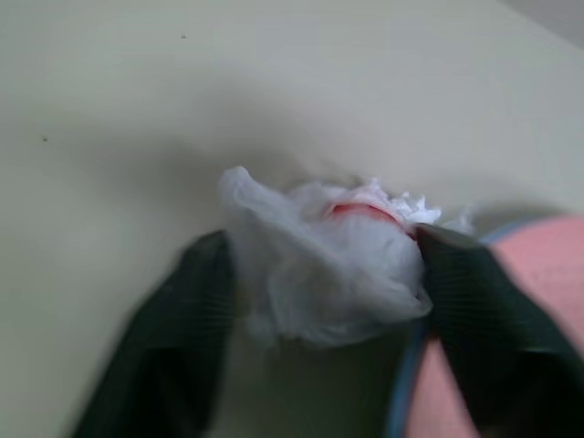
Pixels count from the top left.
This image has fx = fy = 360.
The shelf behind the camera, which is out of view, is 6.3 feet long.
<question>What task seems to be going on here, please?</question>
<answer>Picking up a crumpled white item</answer>
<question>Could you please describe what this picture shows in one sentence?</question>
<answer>Two dark gripper fingers are around a crumpled, thin white wad with a bit of red on it, above a pale surface with a pink, blue-edged object at the lower right.</answer>
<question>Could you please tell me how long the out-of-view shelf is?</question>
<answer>6.3 feet</answer>
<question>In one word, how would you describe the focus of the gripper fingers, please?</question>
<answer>Blurry</answer>
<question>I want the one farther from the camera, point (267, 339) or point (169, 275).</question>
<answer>That would be point (267, 339).</answer>
